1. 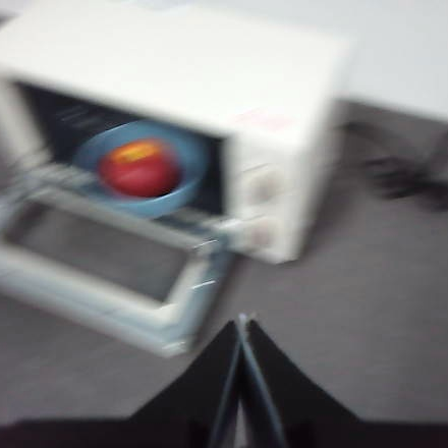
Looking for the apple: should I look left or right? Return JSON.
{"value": "left"}

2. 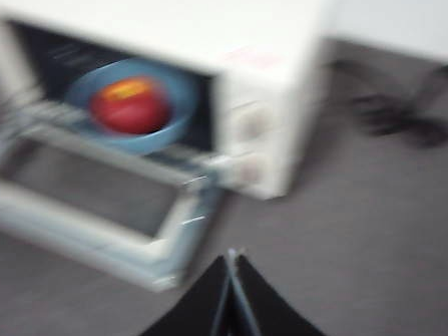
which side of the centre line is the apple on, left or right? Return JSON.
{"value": "left"}

